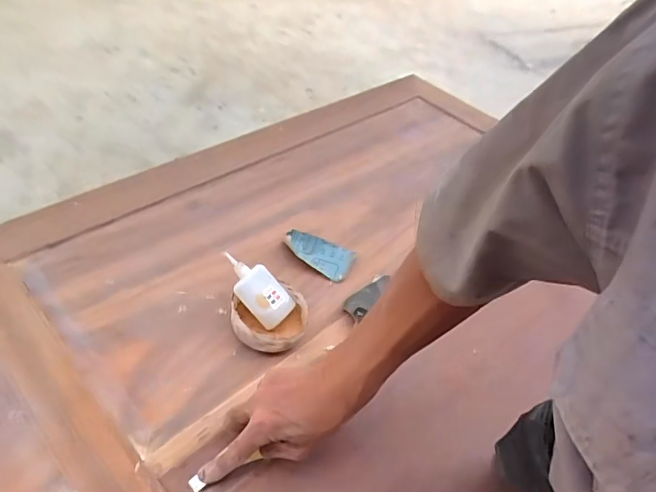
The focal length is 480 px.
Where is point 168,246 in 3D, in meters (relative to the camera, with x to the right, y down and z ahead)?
(-0.233, 0.000, 0.701)

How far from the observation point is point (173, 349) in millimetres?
572

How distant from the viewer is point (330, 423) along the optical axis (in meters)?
0.438

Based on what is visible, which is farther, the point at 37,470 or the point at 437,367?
the point at 437,367

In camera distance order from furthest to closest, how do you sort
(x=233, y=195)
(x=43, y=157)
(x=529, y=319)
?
(x=43, y=157) → (x=233, y=195) → (x=529, y=319)

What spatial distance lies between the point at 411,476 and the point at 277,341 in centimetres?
20.3

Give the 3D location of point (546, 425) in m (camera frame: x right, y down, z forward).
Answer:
(0.183, 0.150, 0.406)

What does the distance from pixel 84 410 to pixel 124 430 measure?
50mm

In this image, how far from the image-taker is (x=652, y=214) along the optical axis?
178 mm

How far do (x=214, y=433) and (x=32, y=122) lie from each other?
1.821 metres

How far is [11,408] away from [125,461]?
137 mm

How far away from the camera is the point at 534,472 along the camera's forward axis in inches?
15.07

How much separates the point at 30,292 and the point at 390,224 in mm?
516

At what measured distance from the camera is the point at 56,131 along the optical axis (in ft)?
5.519

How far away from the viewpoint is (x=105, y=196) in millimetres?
803

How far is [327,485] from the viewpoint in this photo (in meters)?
0.472

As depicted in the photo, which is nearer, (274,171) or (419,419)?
(419,419)

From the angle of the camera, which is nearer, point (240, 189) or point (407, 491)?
point (407, 491)

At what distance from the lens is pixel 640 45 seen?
7.53 inches

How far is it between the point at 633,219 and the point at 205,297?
52.1 centimetres

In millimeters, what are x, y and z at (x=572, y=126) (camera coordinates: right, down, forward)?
(104, -51, 210)

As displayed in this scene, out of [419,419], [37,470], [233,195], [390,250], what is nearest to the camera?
[37,470]

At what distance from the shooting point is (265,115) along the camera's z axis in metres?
2.020
